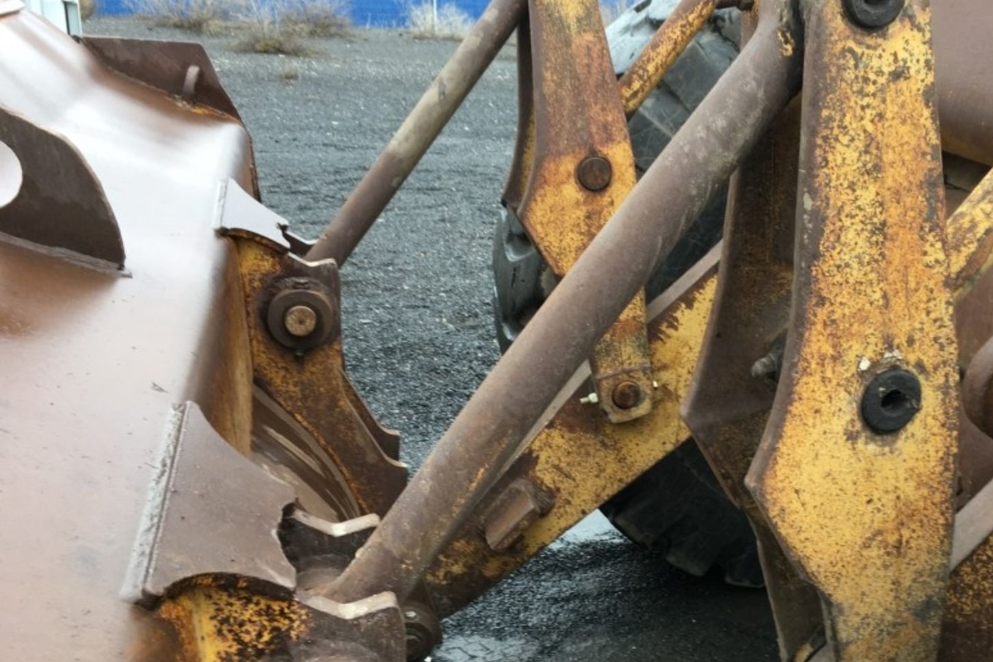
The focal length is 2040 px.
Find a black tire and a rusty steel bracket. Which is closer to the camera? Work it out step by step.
Black tire: at (524, 285), depth: about 435.7 cm
Rusty steel bracket: at (866, 346), depth: about 279.6 cm
Compare the depths: 279.6 < 435.7
Closer to the camera: rusty steel bracket
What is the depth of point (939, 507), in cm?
286.1
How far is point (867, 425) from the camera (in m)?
2.81
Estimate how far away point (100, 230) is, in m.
3.24
